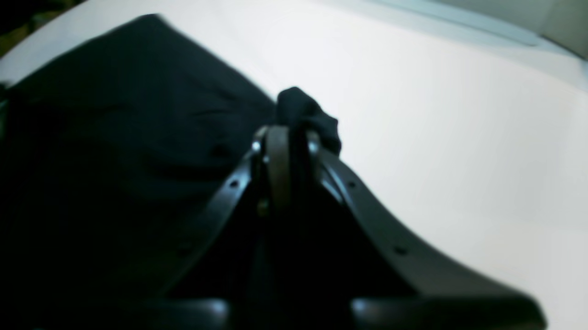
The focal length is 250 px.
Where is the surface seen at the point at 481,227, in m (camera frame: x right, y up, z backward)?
(0.186, -0.062, -0.249)

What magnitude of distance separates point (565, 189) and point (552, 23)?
0.346 m

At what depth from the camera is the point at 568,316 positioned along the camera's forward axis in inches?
8.16

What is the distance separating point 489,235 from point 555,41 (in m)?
0.436

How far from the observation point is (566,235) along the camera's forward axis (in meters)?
0.246

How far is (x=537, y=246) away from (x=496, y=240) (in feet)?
0.132

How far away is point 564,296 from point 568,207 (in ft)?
0.328

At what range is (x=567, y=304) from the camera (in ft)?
0.698

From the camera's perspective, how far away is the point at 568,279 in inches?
8.80

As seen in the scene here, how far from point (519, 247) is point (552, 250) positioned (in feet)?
0.106

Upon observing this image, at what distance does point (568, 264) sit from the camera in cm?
23.0

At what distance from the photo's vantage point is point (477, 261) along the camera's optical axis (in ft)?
0.759

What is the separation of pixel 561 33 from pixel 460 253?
478mm

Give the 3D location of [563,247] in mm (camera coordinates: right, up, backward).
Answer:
(261, -80, -240)

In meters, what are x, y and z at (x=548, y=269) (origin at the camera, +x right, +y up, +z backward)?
(0.235, -0.097, -0.228)

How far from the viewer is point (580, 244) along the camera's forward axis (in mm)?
241

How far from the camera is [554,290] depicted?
0.219m

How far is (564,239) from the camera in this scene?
24.4 cm
